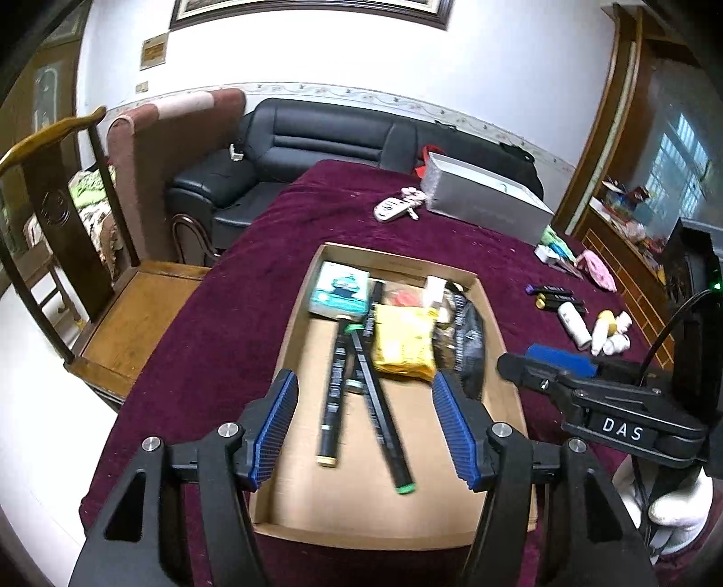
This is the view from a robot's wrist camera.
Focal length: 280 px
proximity winner the spot at 470,169 vs the spot at 423,143: The spot at 470,169
the spot at 246,156 depth estimate: 1251 mm
range the spot at 470,169 to the spot at 601,304: 459 mm
the spot at 251,128-the spot at 183,208 closer to camera: The spot at 183,208
range delta the spot at 327,160 minus the spot at 601,304: 194 mm
